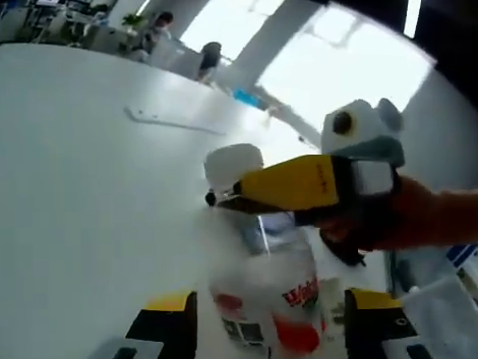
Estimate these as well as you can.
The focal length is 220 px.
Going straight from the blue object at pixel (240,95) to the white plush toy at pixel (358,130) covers 74.2 in.
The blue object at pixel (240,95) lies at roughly 70.5 in from the camera.
